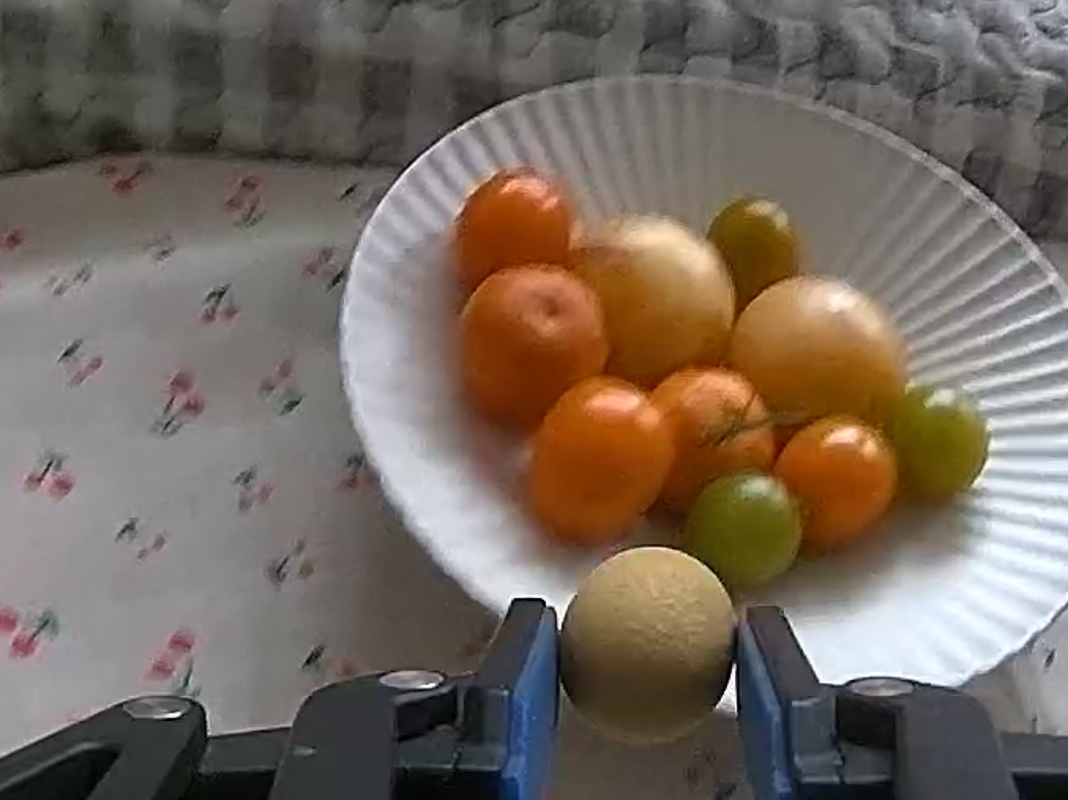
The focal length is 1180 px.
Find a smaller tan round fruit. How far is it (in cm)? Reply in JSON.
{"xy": [647, 624], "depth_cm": 14.0}
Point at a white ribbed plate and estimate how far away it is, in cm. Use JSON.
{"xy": [936, 595], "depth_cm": 28.0}
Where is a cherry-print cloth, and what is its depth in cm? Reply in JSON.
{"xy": [16, 453], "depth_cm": 28.2}
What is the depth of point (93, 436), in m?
0.29
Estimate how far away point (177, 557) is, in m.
0.28
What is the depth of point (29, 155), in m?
0.34
